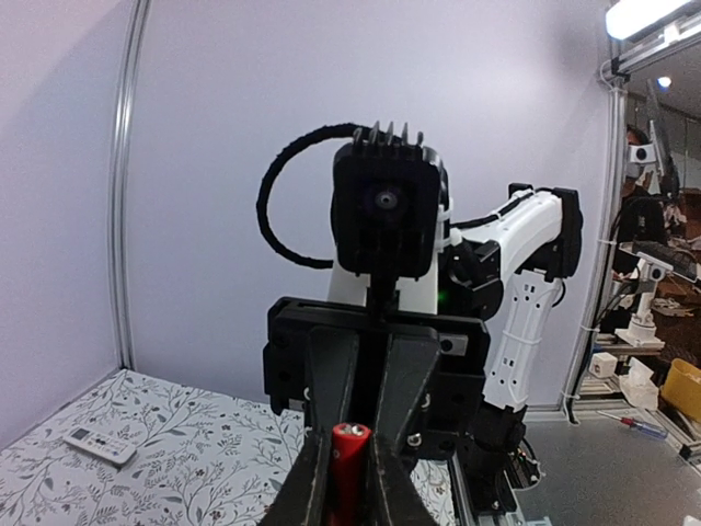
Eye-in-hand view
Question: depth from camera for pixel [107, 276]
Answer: Approx. 72.2 cm

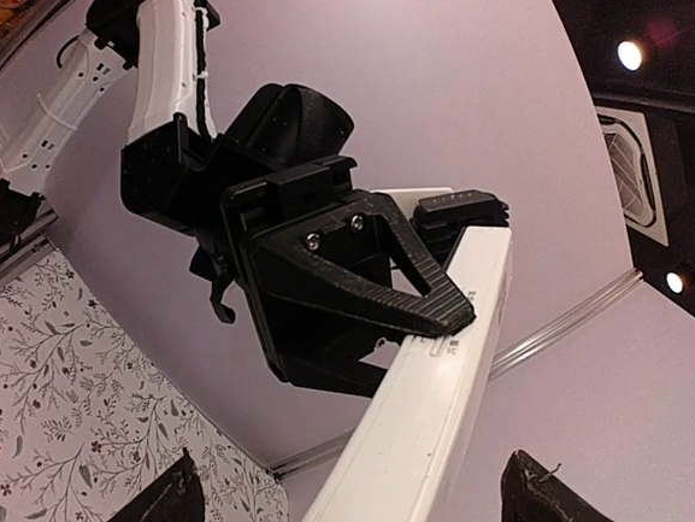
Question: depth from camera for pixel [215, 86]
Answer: Approx. 55.9 cm

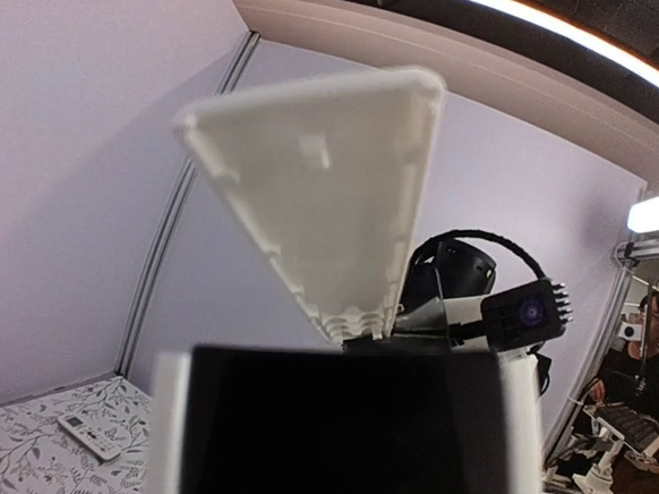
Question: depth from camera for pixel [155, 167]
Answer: Approx. 77.5 cm

